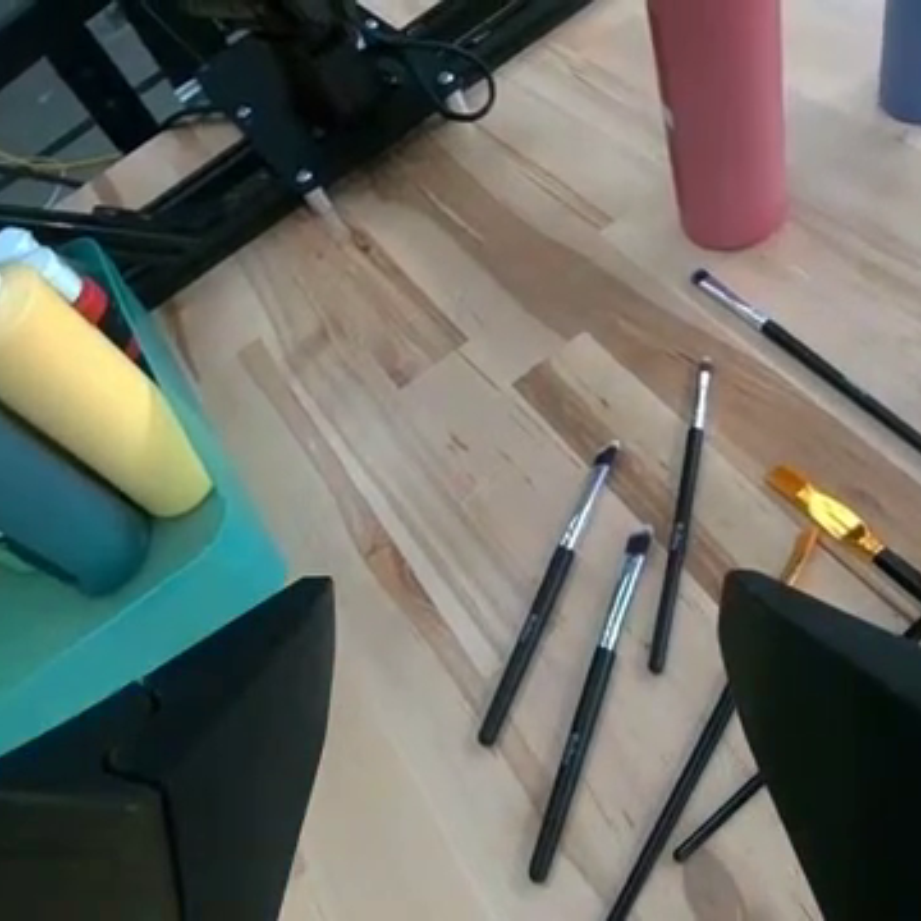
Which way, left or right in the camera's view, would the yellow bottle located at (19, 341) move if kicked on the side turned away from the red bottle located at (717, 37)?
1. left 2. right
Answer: 2. right
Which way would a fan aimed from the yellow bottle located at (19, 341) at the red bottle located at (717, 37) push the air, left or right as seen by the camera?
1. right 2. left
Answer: 1. right
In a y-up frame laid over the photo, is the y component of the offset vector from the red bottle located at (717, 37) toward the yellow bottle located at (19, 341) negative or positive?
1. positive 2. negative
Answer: 2. negative
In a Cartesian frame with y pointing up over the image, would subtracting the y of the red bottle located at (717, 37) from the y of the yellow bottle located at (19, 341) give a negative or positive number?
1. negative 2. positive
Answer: 1. negative
